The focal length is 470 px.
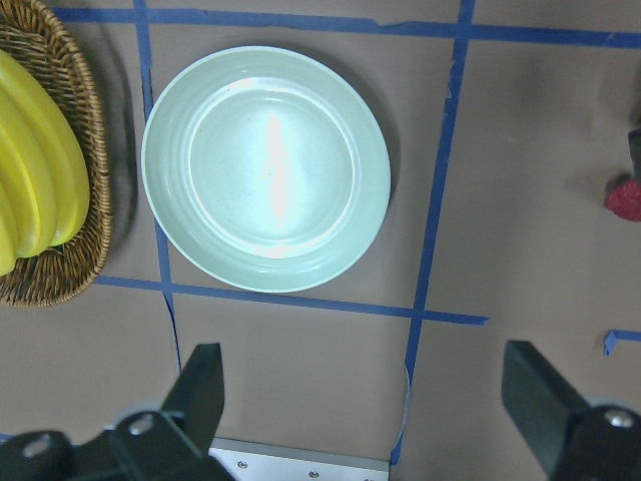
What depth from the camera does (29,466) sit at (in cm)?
8.6

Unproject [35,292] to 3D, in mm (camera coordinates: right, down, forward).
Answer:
(-266, 48, 424)

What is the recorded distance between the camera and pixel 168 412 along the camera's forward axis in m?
0.108

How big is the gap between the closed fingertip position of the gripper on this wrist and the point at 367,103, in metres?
0.242

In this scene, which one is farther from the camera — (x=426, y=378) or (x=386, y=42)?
(x=426, y=378)

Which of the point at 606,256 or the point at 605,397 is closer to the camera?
the point at 606,256

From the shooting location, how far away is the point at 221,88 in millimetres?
351

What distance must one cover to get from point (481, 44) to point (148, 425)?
32.6 centimetres

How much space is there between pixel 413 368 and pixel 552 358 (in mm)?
126

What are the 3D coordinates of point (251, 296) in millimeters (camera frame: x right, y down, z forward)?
(-71, 53, 437)

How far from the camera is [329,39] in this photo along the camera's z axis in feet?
1.115

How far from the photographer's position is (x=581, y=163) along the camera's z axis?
354 mm

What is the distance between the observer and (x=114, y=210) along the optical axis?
0.417 meters

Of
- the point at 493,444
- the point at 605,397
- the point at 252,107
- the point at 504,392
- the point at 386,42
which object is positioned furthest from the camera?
the point at 493,444

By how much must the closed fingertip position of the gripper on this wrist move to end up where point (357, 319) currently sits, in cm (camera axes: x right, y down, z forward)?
(1.5, 3.5, 27.4)

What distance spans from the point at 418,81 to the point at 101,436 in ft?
1.025

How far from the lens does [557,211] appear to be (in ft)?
1.219

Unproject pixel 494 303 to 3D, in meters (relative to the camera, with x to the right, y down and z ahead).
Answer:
(0.146, 0.056, 0.411)

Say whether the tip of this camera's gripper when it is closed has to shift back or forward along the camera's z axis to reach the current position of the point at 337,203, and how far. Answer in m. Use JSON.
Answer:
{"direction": "forward", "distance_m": 0.223}

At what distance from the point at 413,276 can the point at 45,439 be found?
13.47 inches

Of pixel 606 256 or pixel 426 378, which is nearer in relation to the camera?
pixel 606 256

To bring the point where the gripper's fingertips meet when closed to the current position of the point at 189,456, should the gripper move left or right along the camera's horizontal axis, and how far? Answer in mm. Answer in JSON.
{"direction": "left", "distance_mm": 36}

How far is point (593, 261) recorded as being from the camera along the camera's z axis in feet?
1.262

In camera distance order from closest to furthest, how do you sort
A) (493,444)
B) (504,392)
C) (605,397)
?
(504,392), (605,397), (493,444)

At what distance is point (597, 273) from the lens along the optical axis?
0.388m

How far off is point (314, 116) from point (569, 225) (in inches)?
8.68

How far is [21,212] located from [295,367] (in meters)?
0.271
